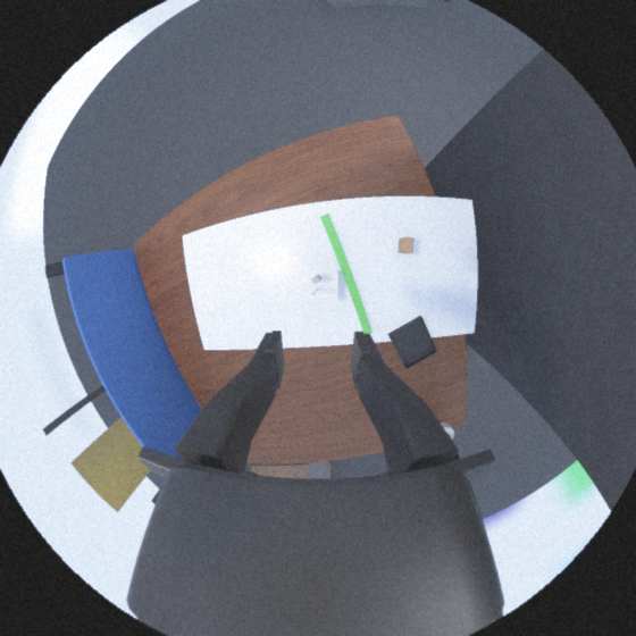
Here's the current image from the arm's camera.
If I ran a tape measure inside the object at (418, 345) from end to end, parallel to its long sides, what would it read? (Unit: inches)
3.4
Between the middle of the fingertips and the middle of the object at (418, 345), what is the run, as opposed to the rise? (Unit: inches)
7.6
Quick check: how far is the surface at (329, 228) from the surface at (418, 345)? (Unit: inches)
11.4
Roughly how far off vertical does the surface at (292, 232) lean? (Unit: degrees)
90
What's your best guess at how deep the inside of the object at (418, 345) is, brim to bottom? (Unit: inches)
0.4
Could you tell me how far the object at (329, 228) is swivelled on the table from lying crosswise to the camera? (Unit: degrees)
69
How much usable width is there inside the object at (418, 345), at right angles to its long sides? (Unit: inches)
2.9
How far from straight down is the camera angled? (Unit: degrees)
18
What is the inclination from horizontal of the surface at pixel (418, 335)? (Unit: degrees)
0
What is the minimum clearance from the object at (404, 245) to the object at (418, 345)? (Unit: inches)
4.9
